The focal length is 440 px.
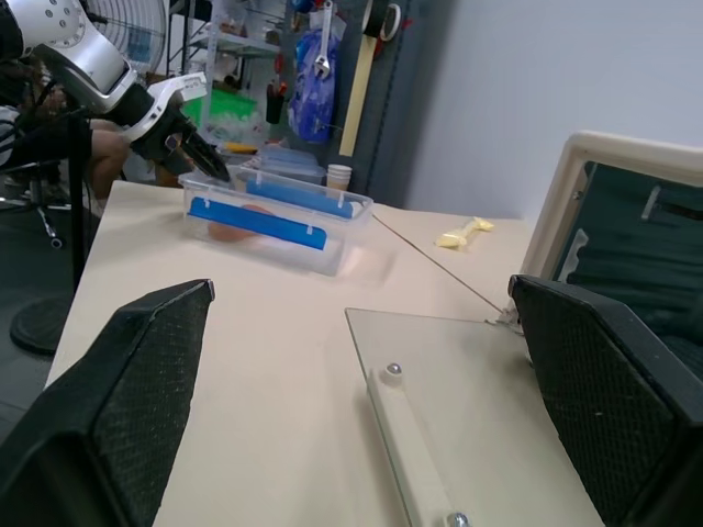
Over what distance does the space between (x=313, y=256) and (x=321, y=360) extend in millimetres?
187

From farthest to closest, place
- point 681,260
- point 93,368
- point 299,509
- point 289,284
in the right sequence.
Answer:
point 289,284 > point 681,260 > point 299,509 > point 93,368

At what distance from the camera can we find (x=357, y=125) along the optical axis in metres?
1.155

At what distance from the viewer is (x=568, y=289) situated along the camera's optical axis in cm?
8.3

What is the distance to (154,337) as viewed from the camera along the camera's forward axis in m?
0.071

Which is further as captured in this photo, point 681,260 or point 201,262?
point 201,262

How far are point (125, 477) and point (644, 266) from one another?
39.0 centimetres

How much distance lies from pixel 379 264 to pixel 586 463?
18.25 inches

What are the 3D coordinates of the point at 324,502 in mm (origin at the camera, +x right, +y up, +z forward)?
(-10, -116, 208)

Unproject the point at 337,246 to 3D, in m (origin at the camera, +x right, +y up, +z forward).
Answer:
(-0.008, 0.017, 0.470)

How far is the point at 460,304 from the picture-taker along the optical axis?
18.01 inches

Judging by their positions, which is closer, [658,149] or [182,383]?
[182,383]

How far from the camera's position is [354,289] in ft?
1.494

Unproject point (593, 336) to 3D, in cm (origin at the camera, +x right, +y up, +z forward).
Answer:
(4.1, -1.2, 7.1)

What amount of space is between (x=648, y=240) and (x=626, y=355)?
1.090 feet

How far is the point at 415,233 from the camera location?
683 mm

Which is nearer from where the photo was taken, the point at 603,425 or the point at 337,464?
the point at 603,425

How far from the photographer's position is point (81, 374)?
0.060 metres

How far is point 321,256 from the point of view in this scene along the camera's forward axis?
484 millimetres

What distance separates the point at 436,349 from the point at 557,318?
0.937ft

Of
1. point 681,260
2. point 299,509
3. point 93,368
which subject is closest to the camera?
point 93,368

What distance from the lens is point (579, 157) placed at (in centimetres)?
31.1

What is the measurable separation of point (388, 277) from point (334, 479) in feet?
0.981
